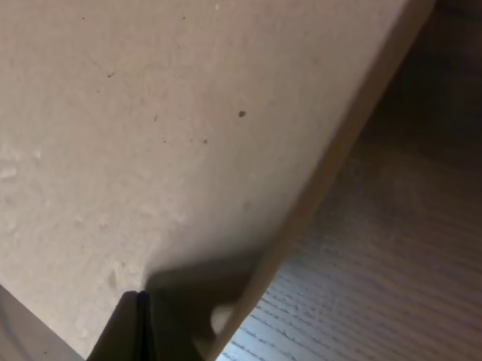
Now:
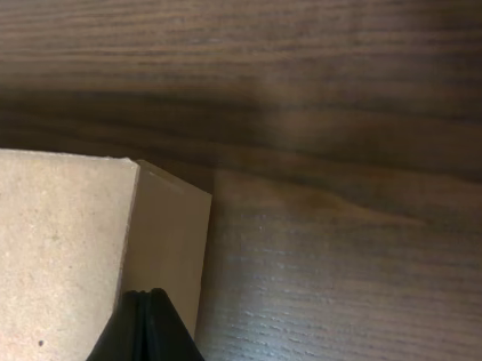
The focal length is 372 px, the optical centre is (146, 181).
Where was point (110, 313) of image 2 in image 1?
[342, 61]
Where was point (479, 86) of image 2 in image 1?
out of view
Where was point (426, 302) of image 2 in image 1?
out of view
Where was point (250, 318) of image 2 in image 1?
[383, 175]
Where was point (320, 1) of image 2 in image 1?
out of view
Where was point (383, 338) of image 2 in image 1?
out of view
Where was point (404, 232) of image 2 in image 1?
out of view
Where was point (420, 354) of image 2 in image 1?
out of view
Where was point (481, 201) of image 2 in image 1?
out of view
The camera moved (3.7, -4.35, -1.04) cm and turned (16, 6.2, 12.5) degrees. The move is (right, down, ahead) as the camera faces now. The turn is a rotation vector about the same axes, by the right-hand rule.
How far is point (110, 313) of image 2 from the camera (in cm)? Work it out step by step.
In image 1: (342, 61)
Lens distortion: small
With the camera's turn undone = (342, 61) rotated by (-16, -6.2, -12.5) degrees = (267, 140)
Parallax in y = 140 - 313 = -173 px
Pixels from centre = 140 - 181 = -41 px
Depth = (focal length * move down - pixels from centre * move ahead) / parallax = (372 * (-4.35) - (-41) * (-1.04)) / (-173) = (-1618.2 - 42.64) / (-173) = -1660.84 / (-173) = 9.6 cm
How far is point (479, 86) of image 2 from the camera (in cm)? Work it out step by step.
In image 1: out of view, so can't triangulate
Estimated depth: about 15.8 cm
